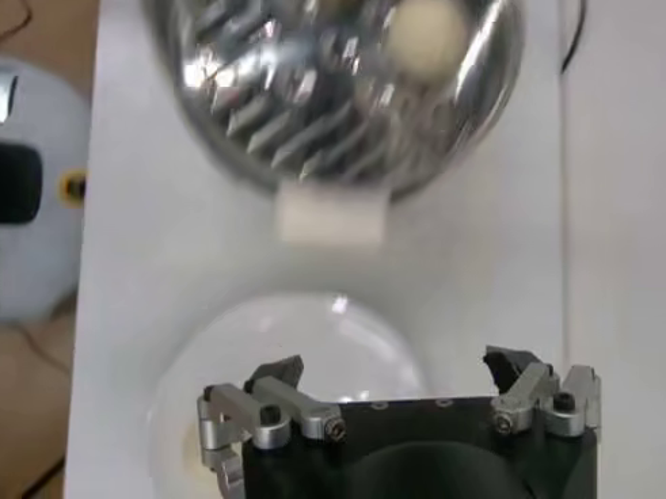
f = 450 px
### Range to the spot at pixel x=79, y=338? Use inches. Digits only.
19.6

### distance camera the spot at pixel x=550, y=282
Use inches. Digits only.
22.8

### I'd like the distance from the camera to the spot at pixel x=457, y=317. Use inches. Digits only.
22.0

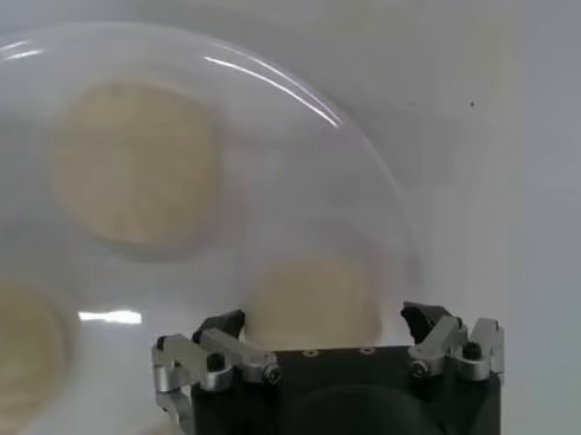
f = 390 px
### Range to the spot at pixel x=289, y=106? Use inches. Digits only.
8.9

### distance camera the spot at pixel x=568, y=365
Use inches. Digits only.
11.6

### I'd like the distance from the camera to the spot at pixel x=12, y=305. Use inches. Digits only.
7.5

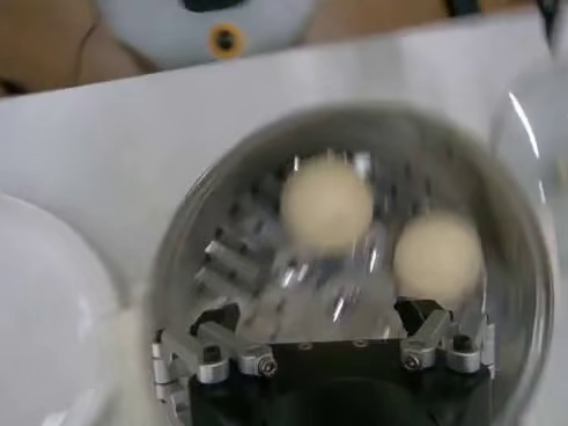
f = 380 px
### Range to the spot at pixel x=451, y=28? Use inches. Digits only.
19.1

### distance camera the spot at pixel x=342, y=166
Use inches. Digits only.
11.6

### I'd like the distance from the camera to the spot at pixel x=277, y=153. Use inches. Digits only.
12.2

